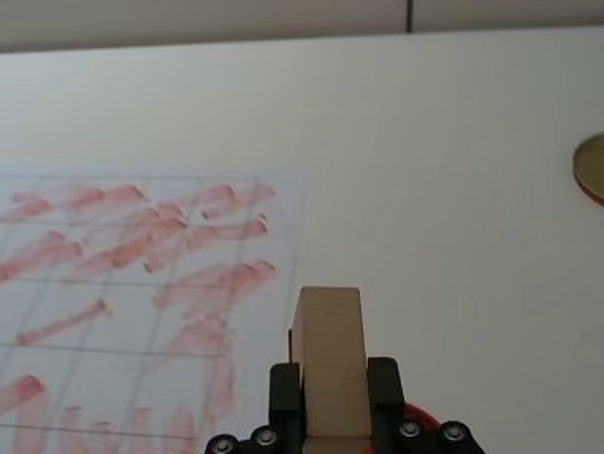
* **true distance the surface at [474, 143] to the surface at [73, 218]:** 24 cm
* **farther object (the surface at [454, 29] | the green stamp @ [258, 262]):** not in this picture
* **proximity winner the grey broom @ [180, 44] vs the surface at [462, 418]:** not found
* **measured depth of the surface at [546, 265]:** 32 cm
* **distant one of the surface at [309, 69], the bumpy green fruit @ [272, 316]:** not in the image
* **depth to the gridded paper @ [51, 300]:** 32 cm
